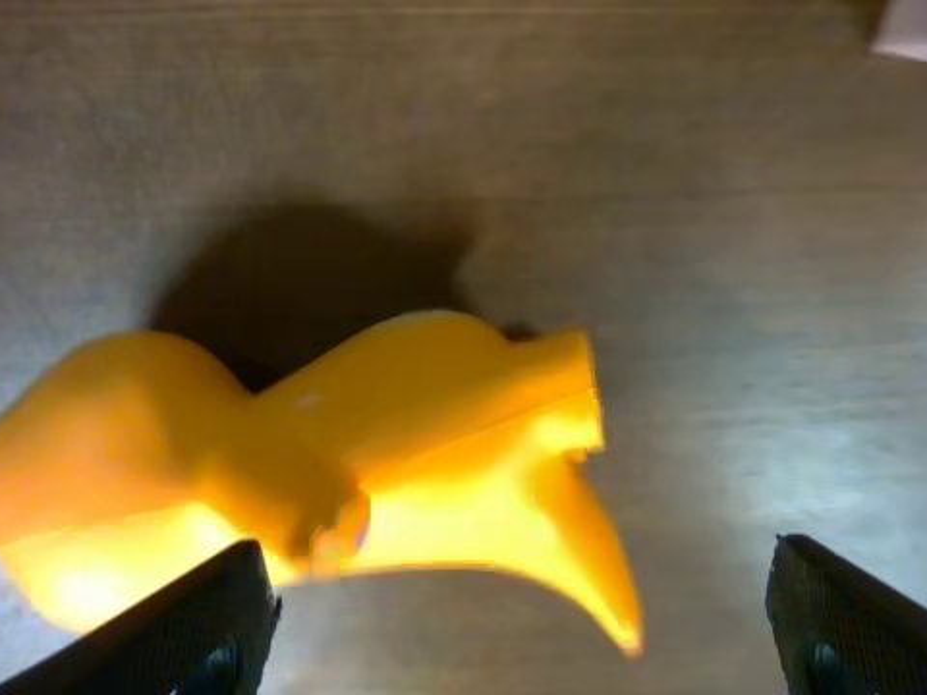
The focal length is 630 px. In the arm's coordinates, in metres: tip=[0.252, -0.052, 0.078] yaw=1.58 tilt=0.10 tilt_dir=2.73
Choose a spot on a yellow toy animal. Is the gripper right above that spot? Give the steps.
Yellow toy animal: pixel (394, 464)
Where the gripper would land: (517, 455)
Offset right in the picture: about -0.025 m
Offset up in the picture: about 0.000 m
Picture right, in the arm's axes = (cos(yaw), sin(yaw)) = (cos(1.58), sin(1.58)) = (-0.009, 1.000)
Picture up, in the arm's axes = (-sin(yaw), cos(yaw)) = (-1.000, -0.009)
Move = offset right * picture right + offset up * picture up = -0.025 * (-0.009, 1.000) + 0.000 * (-1.000, -0.009) = (0.000, -0.025) m
Goal = tip + move = (0.252, -0.052) + (0.000, -0.025) = (0.252, -0.077) m
Length of the move = sqrt(0.000^2 + (-0.025)^2) = 0.025 m
Lined up (within 0.02 m)? 0.025 >= 0.02, so no
